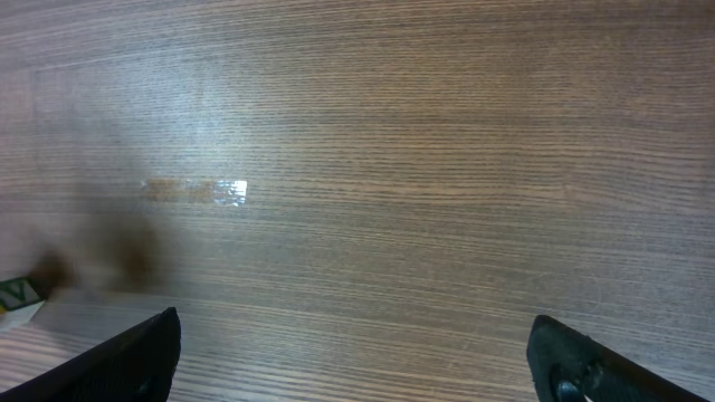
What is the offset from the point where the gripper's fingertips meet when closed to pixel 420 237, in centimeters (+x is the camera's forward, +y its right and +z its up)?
(14.5, 4.4, 1.0)

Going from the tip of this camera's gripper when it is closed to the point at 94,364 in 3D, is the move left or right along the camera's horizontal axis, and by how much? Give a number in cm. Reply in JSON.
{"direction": "left", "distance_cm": 4.7}

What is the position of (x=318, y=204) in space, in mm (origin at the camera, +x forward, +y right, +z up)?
(253, -25, -4)

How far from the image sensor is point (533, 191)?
0.224 metres

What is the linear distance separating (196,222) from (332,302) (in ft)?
0.391

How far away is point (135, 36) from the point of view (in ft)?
0.898

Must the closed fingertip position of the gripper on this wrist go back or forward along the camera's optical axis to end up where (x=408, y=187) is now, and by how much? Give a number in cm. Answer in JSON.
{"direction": "forward", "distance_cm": 14.5}

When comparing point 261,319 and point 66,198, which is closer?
point 261,319

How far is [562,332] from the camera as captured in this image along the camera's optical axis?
8.1 cm

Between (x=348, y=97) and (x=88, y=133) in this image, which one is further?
(x=88, y=133)

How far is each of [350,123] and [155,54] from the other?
160 millimetres

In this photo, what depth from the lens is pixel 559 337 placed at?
0.081 m

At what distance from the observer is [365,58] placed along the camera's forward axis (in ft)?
0.786

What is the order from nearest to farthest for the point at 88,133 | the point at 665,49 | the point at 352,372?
the point at 665,49
the point at 352,372
the point at 88,133

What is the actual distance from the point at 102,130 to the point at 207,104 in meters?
0.096

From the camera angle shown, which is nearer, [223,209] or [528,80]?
[528,80]

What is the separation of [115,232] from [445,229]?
257mm

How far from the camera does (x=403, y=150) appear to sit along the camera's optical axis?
0.783 ft

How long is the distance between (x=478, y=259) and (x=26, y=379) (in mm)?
400

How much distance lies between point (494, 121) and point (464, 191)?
0.048m

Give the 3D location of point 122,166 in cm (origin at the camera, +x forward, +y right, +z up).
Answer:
(28.4, -18.3, 2.6)

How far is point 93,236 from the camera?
295mm

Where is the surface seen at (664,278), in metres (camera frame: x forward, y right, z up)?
(0.213, 0.184, -0.047)

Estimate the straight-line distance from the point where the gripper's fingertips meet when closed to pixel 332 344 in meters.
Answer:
0.178

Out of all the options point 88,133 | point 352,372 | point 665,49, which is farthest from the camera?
point 88,133

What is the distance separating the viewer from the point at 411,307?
24.5cm

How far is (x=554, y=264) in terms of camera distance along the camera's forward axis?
0.737ft
